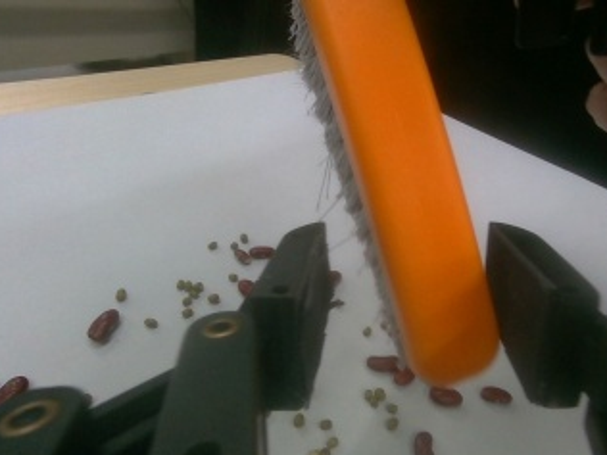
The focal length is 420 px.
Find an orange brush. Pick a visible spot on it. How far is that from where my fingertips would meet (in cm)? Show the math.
Where the fingertips would meet: at (402, 258), depth ≈ 11.4 cm
Orange brush: at (412, 192), depth ≈ 9.6 cm
Ahead = object depth - fingertip depth = 9.6 - 11.4 = -1.8 cm
Right of the fingertips ≈ 0.1 cm
Down from the fingertips ≈ -1.6 cm
Total distance = sqrt(ahead^2 + right^2 + down^2) = sqrt((-1.8)^2 + 0.1^2 + (-1.6)^2) = 2.4 cm
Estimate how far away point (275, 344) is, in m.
0.072
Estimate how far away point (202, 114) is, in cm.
37.1
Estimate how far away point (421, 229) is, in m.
0.096
